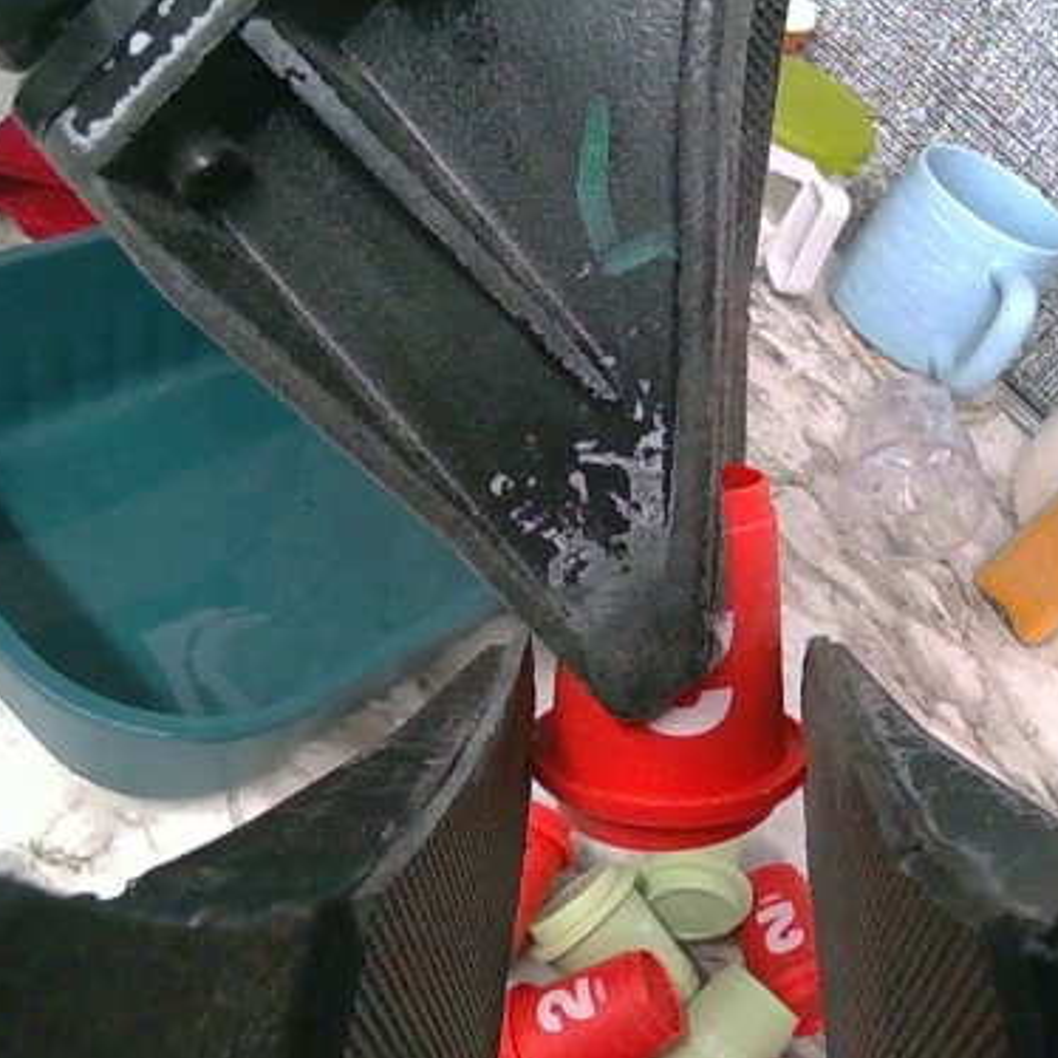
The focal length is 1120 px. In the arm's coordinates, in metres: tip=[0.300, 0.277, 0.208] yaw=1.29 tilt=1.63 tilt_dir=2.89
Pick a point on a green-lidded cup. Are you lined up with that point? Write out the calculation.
Green-lidded cup: pixel (739, 1033)
Where the gripper would land, going straight down: (642, 678)
Gap right in the picture ≈ 0.088 m
Gap up in the picture ≈ 0.019 m, after correcting for the viewing angle (in raw pixels, the point is below the landing spot)
Picture right, in the arm's axes = (cos(yaw), sin(yaw)) = (cos(1.29), sin(1.29)) = (0.277, 0.961)
Picture up, in the arm's axes = (-sin(yaw), cos(yaw)) = (-0.961, 0.277)
Move = gap right · picture right + gap up · picture up = 0.088 · (0.277, 0.961) + 0.019 · (-0.961, 0.277) = (0.006, 0.090) m
Target = tip + move = (0.300, 0.277) + (0.006, 0.090) = (0.306, 0.367) m
Length of the move = √(0.006² + 0.090²) = 0.090 m
Lined up (within 0.02 m)? 0.090 ≥ 0.02, so no
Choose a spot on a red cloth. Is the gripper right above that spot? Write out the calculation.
Red cloth: pixel (4, 176)
Where the gripper would land, going straight down: (642, 678)
Gap right in the picture ≈ -0.196 m
Gap up in the picture ≈ 0.286 m
Picture right, in the arm's axes = (cos(yaw), sin(yaw)) = (cos(1.29), sin(1.29)) = (0.277, 0.961)
Picture up, in the arm's axes = (-sin(yaw), cos(yaw)) = (-0.961, 0.277)
Move = gap right · picture right + gap up · picture up = -0.196 · (0.277, 0.961) + 0.286 · (-0.961, 0.277) = (-0.329, -0.109) m
Target = tip + move = (0.300, 0.277) + (-0.329, -0.109) = (-0.029, 0.168) m
Length of the move = √((-0.329)² + (-0.109)²) = 0.347 m
Lined up (within 0.02 m)? 0.347 ≥ 0.02, so no
